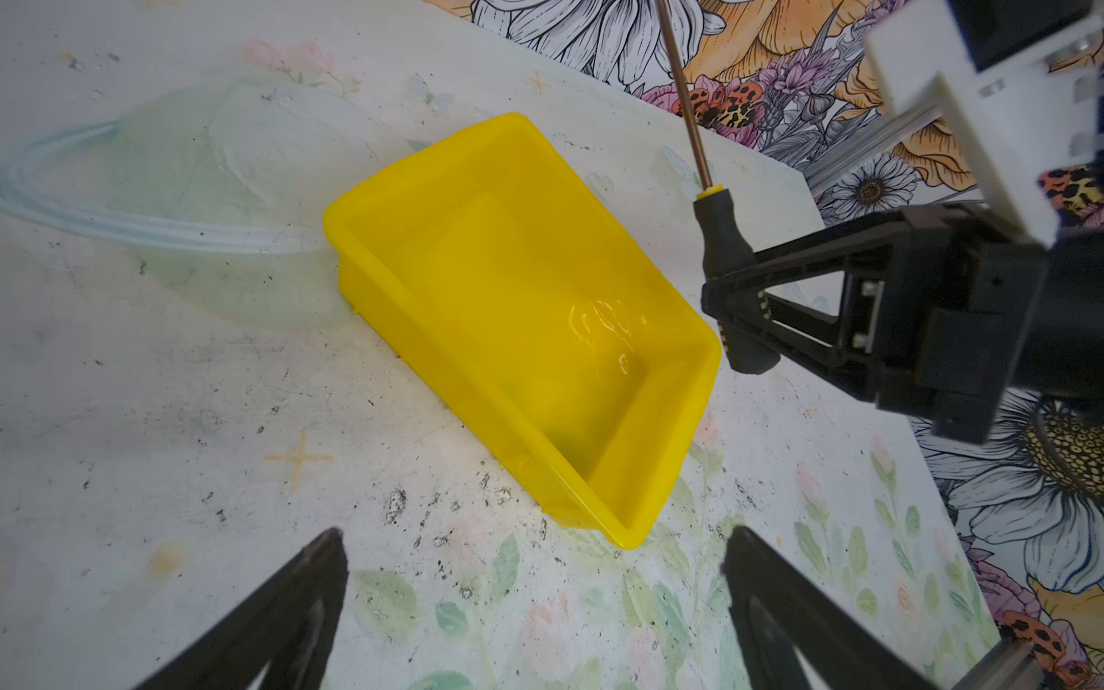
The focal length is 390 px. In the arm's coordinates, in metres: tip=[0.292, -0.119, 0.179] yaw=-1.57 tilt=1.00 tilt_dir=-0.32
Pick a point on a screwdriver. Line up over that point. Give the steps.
Screwdriver: at (730, 255)
Where the gripper would land: (409, 547)
Gap right in the picture ≈ 0.113 m
Gap up in the picture ≈ 0.125 m
Picture right, in the arm's axes = (cos(yaw), sin(yaw)) = (cos(-1.57), sin(-1.57)) = (0.001, -1.000)
Picture up, in the arm's axes = (-sin(yaw), cos(yaw)) = (1.000, 0.001)
Move = gap right * picture right + gap up * picture up = 0.113 * (0.001, -1.000) + 0.125 * (1.000, 0.001) = (0.125, -0.113) m
New position = tip + move = (0.292, -0.119) + (0.125, -0.113) = (0.417, -0.232) m
Distance to move = sqrt(0.125^2 + (-0.113)^2) = 0.169 m
Lined up before the move (within 0.02 m)? 0.169 >= 0.02, so no
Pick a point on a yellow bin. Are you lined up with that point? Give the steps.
Yellow bin: at (496, 274)
Where the gripper would land: (409, 547)
Gap right in the picture ≈ 0.043 m
Gap up in the picture ≈ 0.189 m
Picture right, in the arm's axes = (cos(yaw), sin(yaw)) = (cos(-1.57), sin(-1.57)) = (0.001, -1.000)
Picture up, in the arm's axes = (-sin(yaw), cos(yaw)) = (1.000, 0.001)
Move = gap right * picture right + gap up * picture up = 0.043 * (0.001, -1.000) + 0.189 * (1.000, 0.001) = (0.189, -0.043) m
New position = tip + move = (0.292, -0.119) + (0.189, -0.043) = (0.481, -0.162) m
Distance to move = sqrt(0.189^2 + (-0.043)^2) = 0.194 m
Lined up (within 0.02 m)? 0.194 >= 0.02, so no
